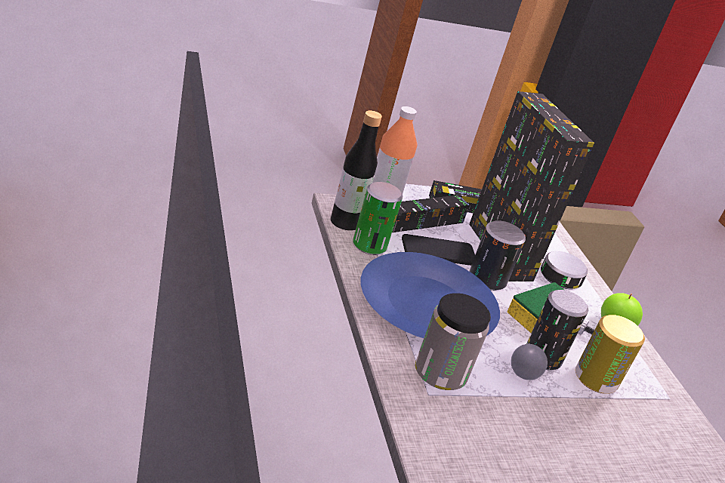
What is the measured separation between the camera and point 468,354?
114.7 centimetres

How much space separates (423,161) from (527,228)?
256.7cm

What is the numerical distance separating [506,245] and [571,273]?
18.4 cm

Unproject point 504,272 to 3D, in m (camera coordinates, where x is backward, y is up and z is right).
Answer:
(-1.420, -0.056, 0.255)

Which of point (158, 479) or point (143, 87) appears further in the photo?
point (143, 87)

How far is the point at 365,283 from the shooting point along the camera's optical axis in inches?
52.74

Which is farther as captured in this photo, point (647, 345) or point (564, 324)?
point (647, 345)

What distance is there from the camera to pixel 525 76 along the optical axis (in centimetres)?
337.4

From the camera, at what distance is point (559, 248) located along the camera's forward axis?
1.631 meters

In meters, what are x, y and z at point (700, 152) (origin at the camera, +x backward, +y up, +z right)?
(-5.011, 0.569, 2.148)

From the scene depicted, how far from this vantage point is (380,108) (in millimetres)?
3406

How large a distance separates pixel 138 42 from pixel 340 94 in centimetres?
115.4

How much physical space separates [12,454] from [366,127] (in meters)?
1.317

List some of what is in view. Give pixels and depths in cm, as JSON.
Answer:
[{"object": "bottle", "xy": [356, 174], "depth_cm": 143.7}, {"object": "can", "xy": [609, 354], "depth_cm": 122.6}]

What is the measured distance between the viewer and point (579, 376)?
127.9 cm

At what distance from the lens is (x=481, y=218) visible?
158.0 centimetres

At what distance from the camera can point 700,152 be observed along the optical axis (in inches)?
196.84

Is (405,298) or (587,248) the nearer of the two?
(405,298)
